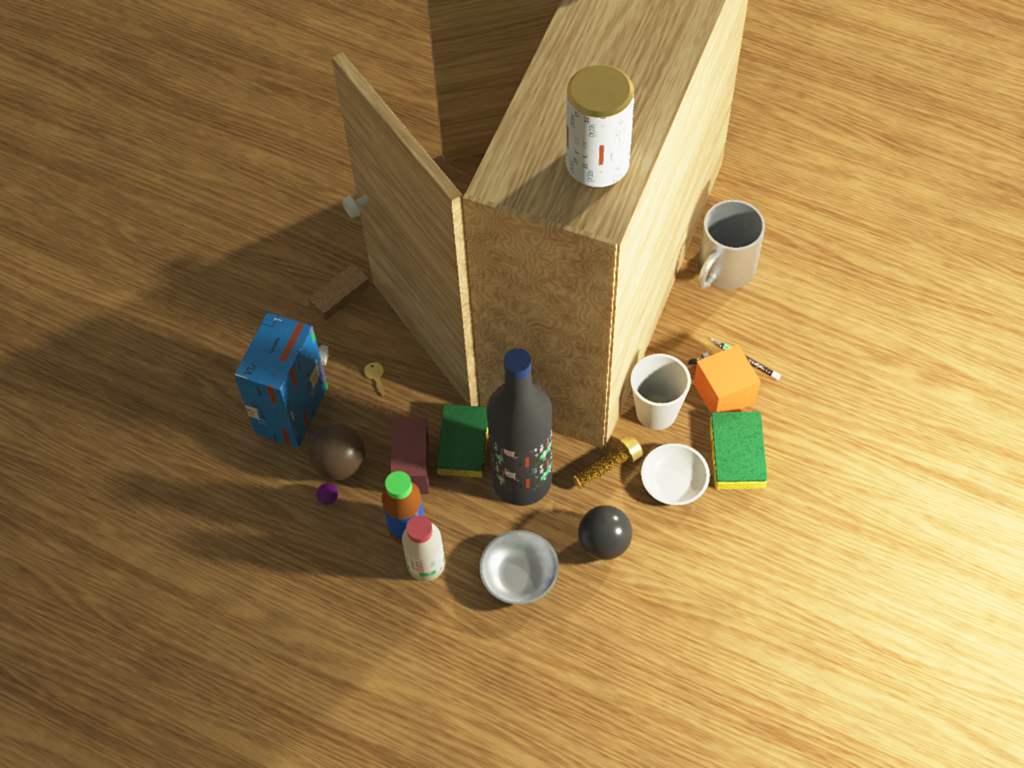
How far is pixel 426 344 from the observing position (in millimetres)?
2030

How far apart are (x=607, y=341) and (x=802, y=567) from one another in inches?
15.63

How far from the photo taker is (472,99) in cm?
210.0

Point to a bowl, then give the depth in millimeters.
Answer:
(519, 567), 1899 millimeters

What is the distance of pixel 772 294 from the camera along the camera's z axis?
82.12 inches

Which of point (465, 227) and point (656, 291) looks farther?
point (656, 291)

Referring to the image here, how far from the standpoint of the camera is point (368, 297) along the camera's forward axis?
2098mm

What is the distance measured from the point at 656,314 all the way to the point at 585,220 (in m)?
0.46

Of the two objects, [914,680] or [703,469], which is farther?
[703,469]

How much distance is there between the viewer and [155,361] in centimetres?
205.6

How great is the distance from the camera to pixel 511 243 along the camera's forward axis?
1647 mm

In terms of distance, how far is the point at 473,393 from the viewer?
1.98 meters

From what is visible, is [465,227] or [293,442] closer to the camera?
[465,227]

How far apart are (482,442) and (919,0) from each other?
99.1 cm

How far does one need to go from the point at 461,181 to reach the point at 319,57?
1.032 feet

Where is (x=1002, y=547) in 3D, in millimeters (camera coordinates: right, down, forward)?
(601, 200, 1902)

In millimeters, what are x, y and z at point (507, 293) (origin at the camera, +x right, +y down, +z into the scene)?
(-5, -101, 1739)

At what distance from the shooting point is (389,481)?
1820 mm

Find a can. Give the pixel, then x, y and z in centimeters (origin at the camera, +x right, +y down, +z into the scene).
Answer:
[598, 125], at (8.5, -25.3, 151.8)
